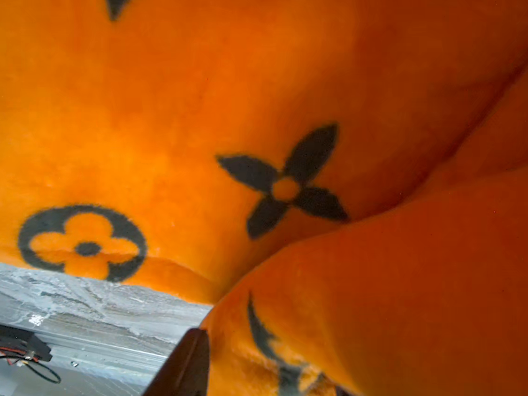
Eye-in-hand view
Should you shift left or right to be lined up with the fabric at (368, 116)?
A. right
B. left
A

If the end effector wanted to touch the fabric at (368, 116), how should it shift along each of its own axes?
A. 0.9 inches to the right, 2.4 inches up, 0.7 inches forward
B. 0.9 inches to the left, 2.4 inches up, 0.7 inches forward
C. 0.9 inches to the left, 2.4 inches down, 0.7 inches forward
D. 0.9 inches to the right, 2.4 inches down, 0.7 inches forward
A

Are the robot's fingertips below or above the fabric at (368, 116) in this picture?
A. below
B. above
A

